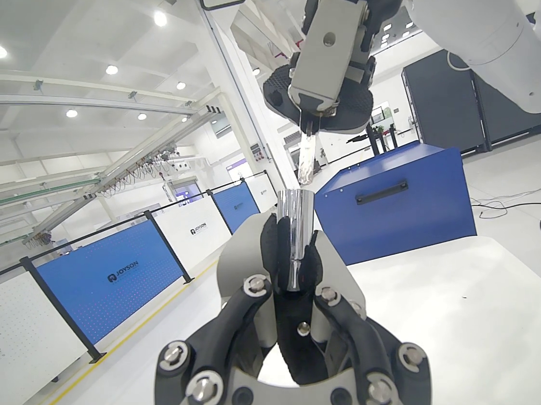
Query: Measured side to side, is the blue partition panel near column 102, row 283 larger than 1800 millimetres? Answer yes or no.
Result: no
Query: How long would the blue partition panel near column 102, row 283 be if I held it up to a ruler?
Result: around 1330 millimetres
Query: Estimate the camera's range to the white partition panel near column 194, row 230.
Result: around 3903 millimetres
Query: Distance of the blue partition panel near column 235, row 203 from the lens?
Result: around 5147 millimetres
